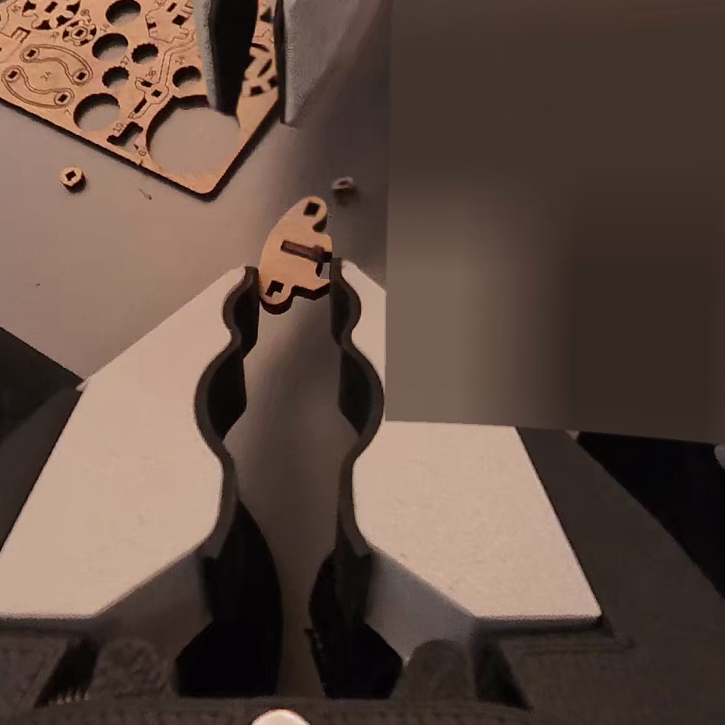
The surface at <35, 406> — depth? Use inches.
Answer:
About 5.7 in.
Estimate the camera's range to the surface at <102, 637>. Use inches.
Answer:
About 2.5 in.
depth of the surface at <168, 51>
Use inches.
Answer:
About 7.8 in.
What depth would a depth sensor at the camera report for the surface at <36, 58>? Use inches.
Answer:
About 7.8 in.
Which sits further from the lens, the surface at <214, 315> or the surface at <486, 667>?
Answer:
The surface at <214, 315>.
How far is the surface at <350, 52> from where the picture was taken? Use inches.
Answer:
About 5.4 in.
